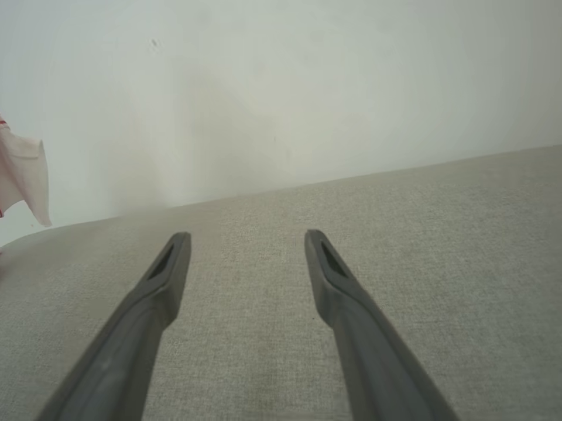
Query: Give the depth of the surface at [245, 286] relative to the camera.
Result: 241mm
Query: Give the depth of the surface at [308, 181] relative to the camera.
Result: 557mm
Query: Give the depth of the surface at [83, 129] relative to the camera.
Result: 546mm
